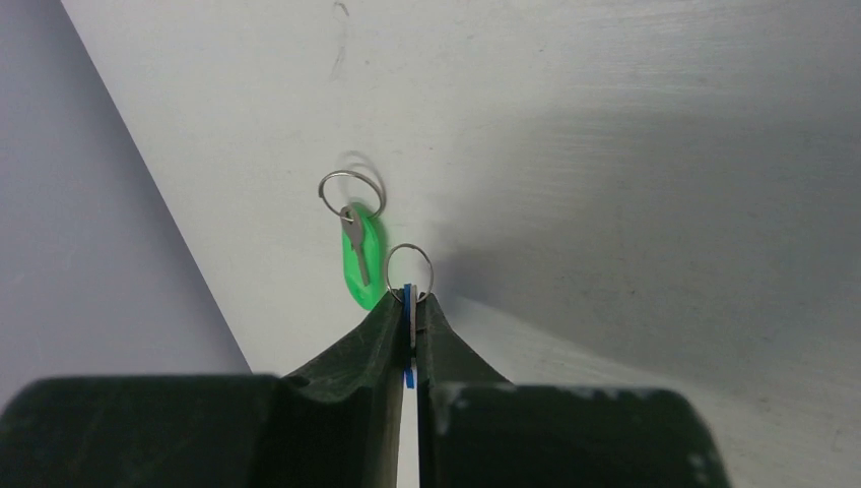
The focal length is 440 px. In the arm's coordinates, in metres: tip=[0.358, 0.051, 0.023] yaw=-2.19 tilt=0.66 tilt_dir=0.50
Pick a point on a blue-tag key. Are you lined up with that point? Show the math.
Blue-tag key: at (408, 305)
Going straight down, the gripper lands at: (436, 278)
Error right in the image: about 0.010 m, after correcting for the viewing angle (in raw pixels, the point is left of the landing spot)
Error up in the image: about 0.013 m, after correcting for the viewing angle (in raw pixels, the point is below the landing spot)
Image right, in the arm's axes = (cos(yaw), sin(yaw)) = (cos(-2.19), sin(-2.19)) = (-0.580, -0.814)
Image up, in the arm's axes = (-sin(yaw), cos(yaw)) = (0.814, -0.580)
Move = error right * image right + error up * image up = 0.010 * (-0.580, -0.814) + 0.013 * (0.814, -0.580) = (0.005, -0.016) m
Goal = tip + move = (0.358, 0.051) + (0.005, -0.016) = (0.363, 0.035) m
Length of the move = sqrt(0.005^2 + (-0.016)^2) = 0.017 m
Lined up (within 0.02 m)? 0.017 < 0.02, so yes
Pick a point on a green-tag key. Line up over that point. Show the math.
Green-tag key: at (360, 260)
Going straight down, the gripper lands at: (436, 278)
Error right in the image: about -0.030 m
Error up in the image: about -0.002 m
Image right, in the arm's axes = (cos(yaw), sin(yaw)) = (cos(-2.19), sin(-2.19)) = (-0.580, -0.814)
Image up, in the arm's axes = (-sin(yaw), cos(yaw)) = (0.814, -0.580)
Move = error right * image right + error up * image up = -0.030 * (-0.580, -0.814) + (-0.002) * (0.814, -0.580) = (0.016, 0.026) m
Goal = tip + move = (0.358, 0.051) + (0.016, 0.026) = (0.374, 0.077) m
Length of the move = sqrt(0.016^2 + 0.026^2) = 0.031 m
Lined up before the move (within 0.02 m)? 0.031 >= 0.02, so no
